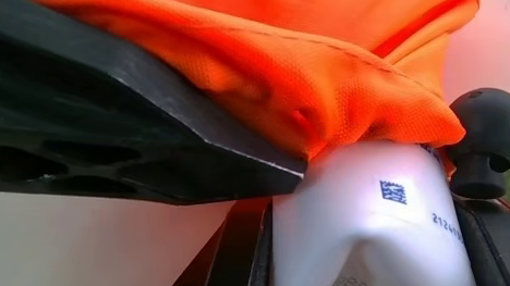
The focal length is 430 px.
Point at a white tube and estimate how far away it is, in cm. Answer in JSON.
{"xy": [373, 260], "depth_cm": 6.2}
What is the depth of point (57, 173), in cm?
6.1
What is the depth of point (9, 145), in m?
0.06
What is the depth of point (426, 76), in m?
0.10
